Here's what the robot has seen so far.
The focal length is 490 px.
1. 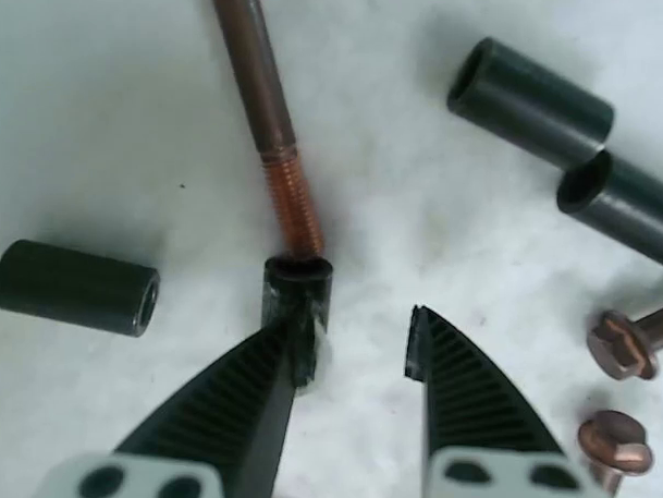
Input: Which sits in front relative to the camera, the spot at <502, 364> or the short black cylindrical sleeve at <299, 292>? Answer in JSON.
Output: {"estimate": "short black cylindrical sleeve at <299, 292>"}
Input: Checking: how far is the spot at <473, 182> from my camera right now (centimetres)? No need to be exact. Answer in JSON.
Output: {"estimate_cm": 12}
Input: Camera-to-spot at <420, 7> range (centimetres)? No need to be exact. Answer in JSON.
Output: {"estimate_cm": 11}
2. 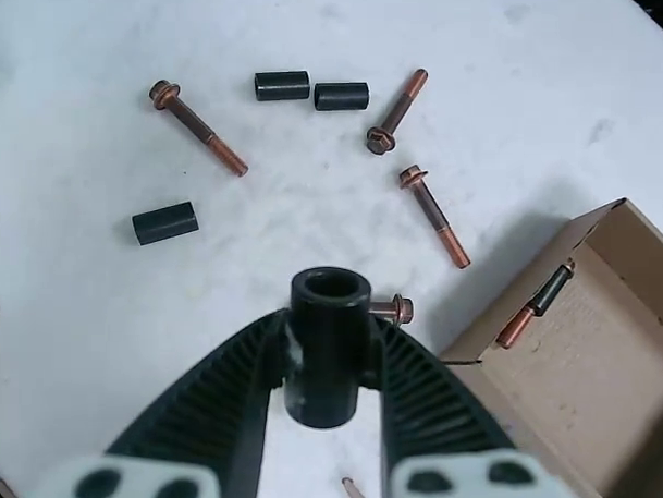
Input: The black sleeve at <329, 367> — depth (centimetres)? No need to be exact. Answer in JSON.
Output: {"estimate_cm": 12}
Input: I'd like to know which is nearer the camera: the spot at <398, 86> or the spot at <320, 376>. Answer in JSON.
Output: {"estimate": "spot at <320, 376>"}
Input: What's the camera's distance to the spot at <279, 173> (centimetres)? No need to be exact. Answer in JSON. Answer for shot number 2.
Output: {"estimate_cm": 31}
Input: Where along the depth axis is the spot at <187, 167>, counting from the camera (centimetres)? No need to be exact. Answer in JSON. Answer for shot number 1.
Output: {"estimate_cm": 12}
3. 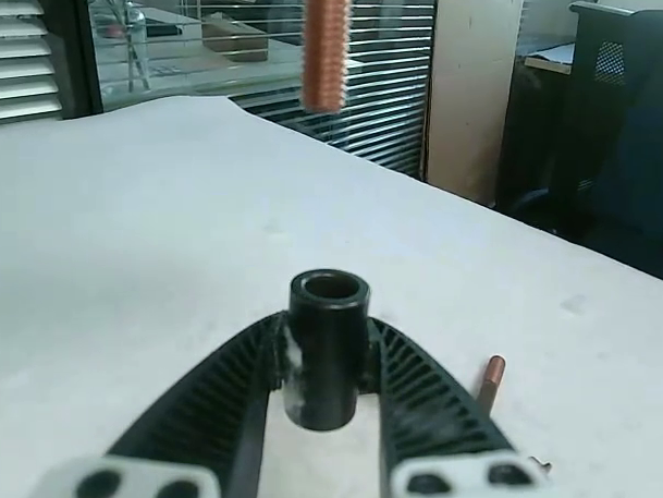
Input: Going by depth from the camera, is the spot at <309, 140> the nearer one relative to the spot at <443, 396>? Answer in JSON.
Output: {"estimate": false}
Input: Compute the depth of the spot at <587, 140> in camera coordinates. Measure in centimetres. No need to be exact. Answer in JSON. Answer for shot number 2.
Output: {"estimate_cm": 35}
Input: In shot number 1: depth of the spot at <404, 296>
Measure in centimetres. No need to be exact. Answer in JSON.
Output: {"estimate_cm": 13}
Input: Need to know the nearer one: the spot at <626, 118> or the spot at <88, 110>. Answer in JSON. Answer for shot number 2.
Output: {"estimate": "spot at <88, 110>"}
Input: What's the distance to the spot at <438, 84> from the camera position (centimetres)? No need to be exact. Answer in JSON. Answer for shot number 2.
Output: {"estimate_cm": 34}
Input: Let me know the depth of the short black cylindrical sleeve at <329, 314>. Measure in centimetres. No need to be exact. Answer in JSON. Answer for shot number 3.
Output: {"estimate_cm": 12}
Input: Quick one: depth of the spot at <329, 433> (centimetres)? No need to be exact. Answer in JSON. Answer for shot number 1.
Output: {"estimate_cm": 15}
